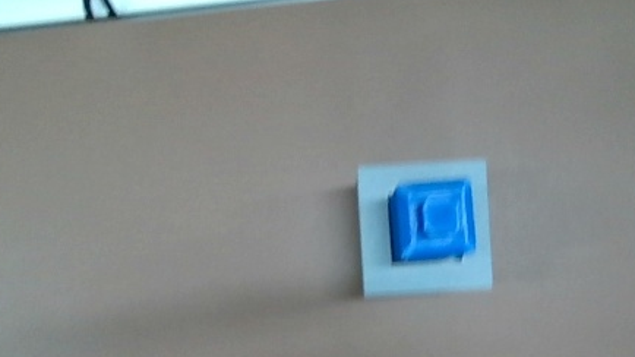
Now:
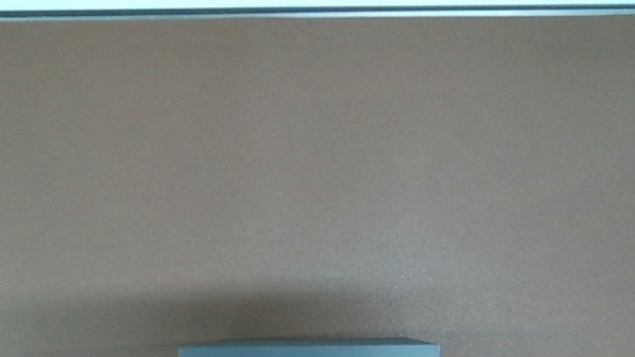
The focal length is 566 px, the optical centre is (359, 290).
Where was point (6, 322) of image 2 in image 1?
[235, 181]
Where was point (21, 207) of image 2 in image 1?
[235, 113]
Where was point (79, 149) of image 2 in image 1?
[265, 77]
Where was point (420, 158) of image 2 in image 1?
[466, 66]
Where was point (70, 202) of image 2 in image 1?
[264, 108]
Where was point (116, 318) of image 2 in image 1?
[297, 174]
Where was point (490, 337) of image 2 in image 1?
[515, 169]
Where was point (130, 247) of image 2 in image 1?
[301, 132]
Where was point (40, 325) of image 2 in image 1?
[254, 181]
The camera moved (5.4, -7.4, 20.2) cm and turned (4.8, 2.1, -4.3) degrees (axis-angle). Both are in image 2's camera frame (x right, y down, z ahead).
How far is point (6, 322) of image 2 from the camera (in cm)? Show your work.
Same point in image 1: (235, 181)
Lens distortion: small
Corrected for the turn = (235, 181) rotated by (-4.8, -2.1, 4.3) degrees = (222, 219)
Disparity in x = 222 - 6 = 216 px
Pixels from centre = 222 - 359 = -137 px
Depth = (focal length × move right - pixels from centre × move ahead) / disparity = (566 × 5.4 - (-137) × 20.2) / 216 = (3056.4 - (-2767.4)) / 216 = 5823.8 / 216 = 27.0 cm
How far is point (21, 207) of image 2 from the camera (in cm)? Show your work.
Same point in image 1: (235, 113)
Lens distortion: small
Corrected for the turn = (235, 113) rotated by (-4.8, -2.1, 4.3) degrees = (228, 153)
Disparity in x = 228 - 21 = 207 px
Pixels from centre = 228 - 359 = -131 px
Depth = (focal length × move right - pixels from centre × move ahead) / disparity = (566 × 5.4 - (-131) × 20.2) / 207 = (3056.4 - (-2646.2)) / 207 = 5702.6 / 207 = 27.5 cm
